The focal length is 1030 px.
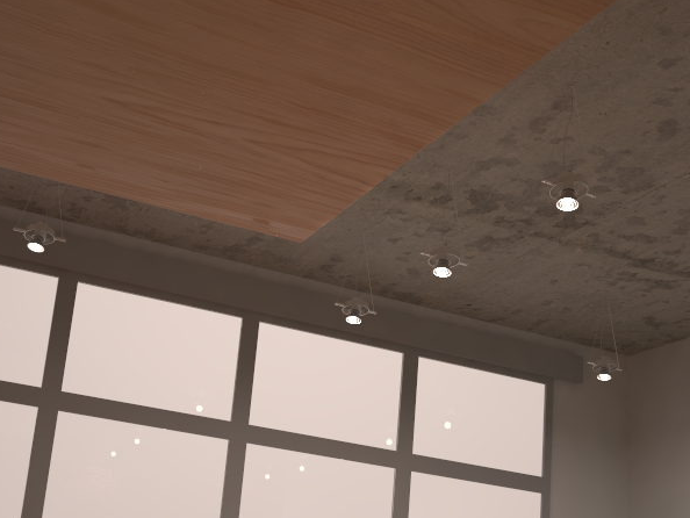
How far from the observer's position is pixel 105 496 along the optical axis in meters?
5.01

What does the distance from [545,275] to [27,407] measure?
110 inches

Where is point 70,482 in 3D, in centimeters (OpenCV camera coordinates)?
(-137, 111, 496)

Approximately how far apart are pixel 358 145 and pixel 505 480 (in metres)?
3.88

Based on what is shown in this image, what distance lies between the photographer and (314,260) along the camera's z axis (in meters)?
5.64

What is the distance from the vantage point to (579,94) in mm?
3885

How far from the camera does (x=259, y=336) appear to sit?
566 centimetres

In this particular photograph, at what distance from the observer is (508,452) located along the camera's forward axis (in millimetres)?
6168

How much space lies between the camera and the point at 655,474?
6303 millimetres

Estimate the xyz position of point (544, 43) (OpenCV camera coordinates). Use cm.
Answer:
(41, -44, 222)

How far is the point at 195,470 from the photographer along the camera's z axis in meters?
5.26

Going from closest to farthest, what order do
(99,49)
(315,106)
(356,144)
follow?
(99,49) < (315,106) < (356,144)

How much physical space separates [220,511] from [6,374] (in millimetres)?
1301

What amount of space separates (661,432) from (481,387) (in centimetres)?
117

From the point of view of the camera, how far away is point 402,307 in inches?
242

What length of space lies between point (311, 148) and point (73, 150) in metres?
0.67

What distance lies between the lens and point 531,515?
611cm

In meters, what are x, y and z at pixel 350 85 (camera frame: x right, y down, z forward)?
(0.01, -0.39, 2.42)

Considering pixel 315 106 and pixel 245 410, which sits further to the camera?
pixel 245 410

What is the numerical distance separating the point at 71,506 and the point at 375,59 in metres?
3.40

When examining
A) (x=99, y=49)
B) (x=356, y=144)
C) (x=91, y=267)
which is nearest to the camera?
(x=99, y=49)

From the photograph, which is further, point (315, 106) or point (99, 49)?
point (315, 106)

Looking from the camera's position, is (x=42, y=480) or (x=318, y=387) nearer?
(x=42, y=480)
